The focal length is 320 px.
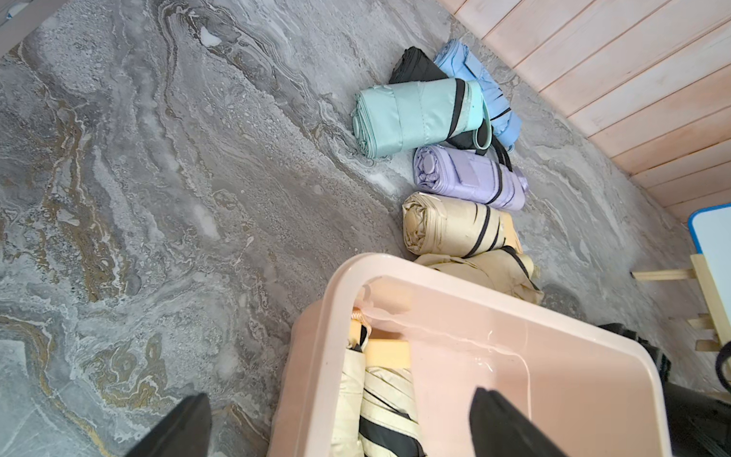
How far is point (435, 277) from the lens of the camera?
0.191 meters

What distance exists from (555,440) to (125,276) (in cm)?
38.8

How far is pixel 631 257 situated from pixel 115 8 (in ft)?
2.552

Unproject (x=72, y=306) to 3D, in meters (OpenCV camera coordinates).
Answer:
(-0.209, 0.052, 0.215)

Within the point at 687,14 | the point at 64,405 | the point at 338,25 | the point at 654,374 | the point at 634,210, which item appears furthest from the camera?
the point at 634,210

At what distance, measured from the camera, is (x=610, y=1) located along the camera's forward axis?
0.478m

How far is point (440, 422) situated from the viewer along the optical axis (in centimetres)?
33.3

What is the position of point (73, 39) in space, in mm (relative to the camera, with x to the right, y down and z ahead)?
(-247, -150, 251)

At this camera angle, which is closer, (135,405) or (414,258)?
(135,405)

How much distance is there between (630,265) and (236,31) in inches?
26.59

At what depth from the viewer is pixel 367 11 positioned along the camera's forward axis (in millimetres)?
424

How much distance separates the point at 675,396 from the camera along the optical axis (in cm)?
31.2

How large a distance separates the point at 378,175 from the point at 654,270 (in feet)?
1.841

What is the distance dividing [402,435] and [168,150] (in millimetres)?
300

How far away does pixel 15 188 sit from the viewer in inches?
8.38

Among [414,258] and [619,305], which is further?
[619,305]

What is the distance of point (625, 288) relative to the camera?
55.3cm

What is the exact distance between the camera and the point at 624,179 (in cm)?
63.9

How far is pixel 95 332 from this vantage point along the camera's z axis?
8.61 inches

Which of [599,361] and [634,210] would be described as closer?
[599,361]

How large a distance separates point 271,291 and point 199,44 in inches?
9.31

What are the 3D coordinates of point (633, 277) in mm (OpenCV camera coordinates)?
(438, 74, 570)

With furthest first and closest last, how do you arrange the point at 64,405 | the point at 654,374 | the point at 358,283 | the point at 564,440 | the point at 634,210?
1. the point at 634,210
2. the point at 564,440
3. the point at 654,374
4. the point at 64,405
5. the point at 358,283
